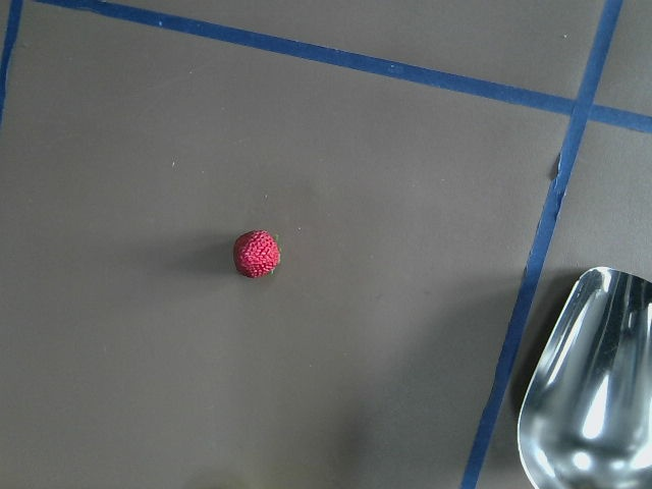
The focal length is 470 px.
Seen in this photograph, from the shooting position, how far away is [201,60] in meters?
0.323

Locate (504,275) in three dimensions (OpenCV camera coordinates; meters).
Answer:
(0.116, 0.021, 0.307)

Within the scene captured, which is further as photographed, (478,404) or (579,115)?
(478,404)

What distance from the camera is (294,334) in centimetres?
32.9

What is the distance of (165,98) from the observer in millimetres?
328

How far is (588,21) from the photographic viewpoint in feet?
0.946

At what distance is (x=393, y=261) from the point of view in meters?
0.316

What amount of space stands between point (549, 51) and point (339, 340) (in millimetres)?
230

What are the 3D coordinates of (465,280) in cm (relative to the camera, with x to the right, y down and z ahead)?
(9.1, 2.5, 31.1)

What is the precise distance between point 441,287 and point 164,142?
0.708ft

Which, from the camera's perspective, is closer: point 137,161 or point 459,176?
point 459,176

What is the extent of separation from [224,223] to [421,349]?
0.160 m

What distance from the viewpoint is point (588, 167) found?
295 mm

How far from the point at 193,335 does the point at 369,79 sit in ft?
0.707

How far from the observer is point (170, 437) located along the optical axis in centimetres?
34.7

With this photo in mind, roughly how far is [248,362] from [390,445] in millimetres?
115

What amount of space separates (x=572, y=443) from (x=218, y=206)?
0.275 meters

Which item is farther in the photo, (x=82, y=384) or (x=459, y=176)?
(x=82, y=384)

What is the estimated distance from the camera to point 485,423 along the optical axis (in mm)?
316

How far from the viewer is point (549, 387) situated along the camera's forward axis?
0.957ft

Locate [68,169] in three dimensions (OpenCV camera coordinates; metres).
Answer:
(-0.188, -0.053, 0.342)
